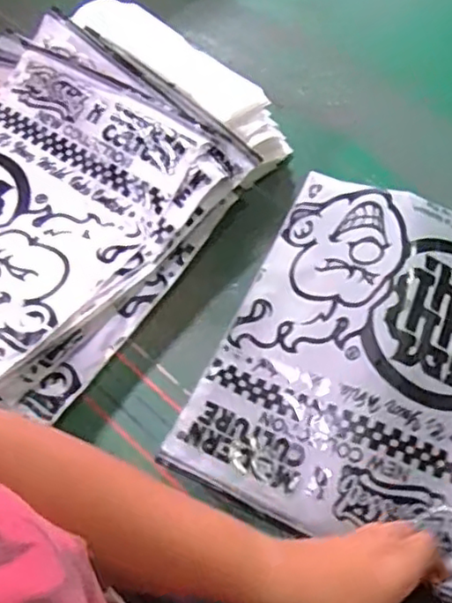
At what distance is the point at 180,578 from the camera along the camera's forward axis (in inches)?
14.61

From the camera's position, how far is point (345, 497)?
0.506 m

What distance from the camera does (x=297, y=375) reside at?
56.1 centimetres

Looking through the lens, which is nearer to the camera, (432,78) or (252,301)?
(252,301)

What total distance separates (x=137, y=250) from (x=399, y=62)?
43.1 cm

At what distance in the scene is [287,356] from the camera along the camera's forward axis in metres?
0.571

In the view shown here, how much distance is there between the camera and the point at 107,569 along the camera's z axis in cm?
37.1

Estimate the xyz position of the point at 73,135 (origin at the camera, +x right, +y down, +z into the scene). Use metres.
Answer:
(-0.157, -0.174, 0.662)

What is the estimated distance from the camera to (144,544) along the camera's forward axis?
0.370 metres

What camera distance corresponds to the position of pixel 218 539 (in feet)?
1.239

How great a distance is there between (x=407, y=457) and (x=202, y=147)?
1.094 ft

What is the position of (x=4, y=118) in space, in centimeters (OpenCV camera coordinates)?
(-23.7, -19.9, 68.7)

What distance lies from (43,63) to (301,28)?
336 millimetres

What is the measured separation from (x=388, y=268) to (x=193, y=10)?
0.523 m

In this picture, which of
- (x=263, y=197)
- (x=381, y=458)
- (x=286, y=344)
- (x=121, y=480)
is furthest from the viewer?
(x=263, y=197)

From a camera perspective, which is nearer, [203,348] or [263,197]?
[203,348]

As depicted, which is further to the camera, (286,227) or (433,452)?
(286,227)

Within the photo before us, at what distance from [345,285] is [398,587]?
0.855 ft

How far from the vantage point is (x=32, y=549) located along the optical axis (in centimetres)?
27.9

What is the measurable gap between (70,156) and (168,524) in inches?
16.39

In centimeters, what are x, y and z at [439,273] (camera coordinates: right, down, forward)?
(18.7, -2.6, 55.3)

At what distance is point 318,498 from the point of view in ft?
1.684

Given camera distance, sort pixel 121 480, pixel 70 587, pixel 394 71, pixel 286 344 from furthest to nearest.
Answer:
1. pixel 394 71
2. pixel 286 344
3. pixel 121 480
4. pixel 70 587
